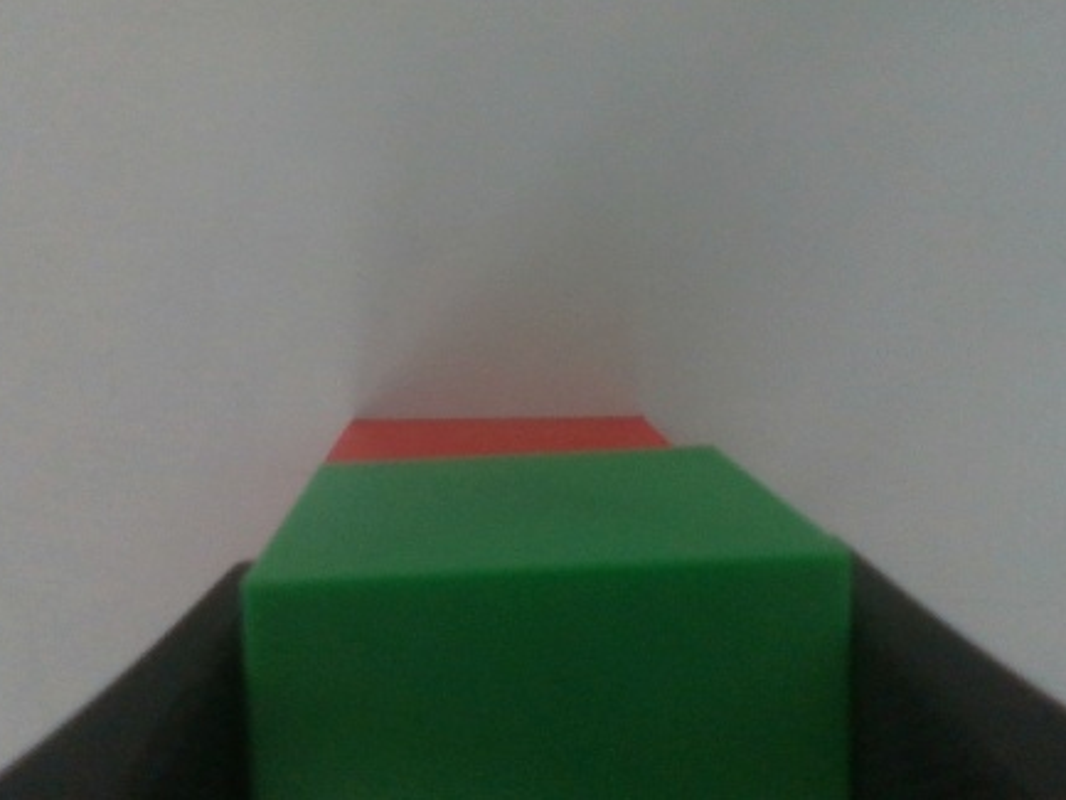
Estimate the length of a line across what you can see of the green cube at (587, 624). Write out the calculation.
Physical size ≈ 5.3 cm
Opposite edges: (247, 624), (848, 624)
Size in the image = 848 - 247 = 601 px
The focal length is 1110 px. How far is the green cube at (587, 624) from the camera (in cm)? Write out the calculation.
Depth = focal length * physical size / size in the image = 1110 * 5.3 / 601 = 9.8 cm
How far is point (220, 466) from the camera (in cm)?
18.0
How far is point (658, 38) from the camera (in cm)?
18.7
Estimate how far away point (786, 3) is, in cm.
18.8
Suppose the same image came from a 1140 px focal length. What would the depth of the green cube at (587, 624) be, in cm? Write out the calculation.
Depth = focal length * physical size / size in the image = 1140 * 5.3 / 601 = 10.1 cm
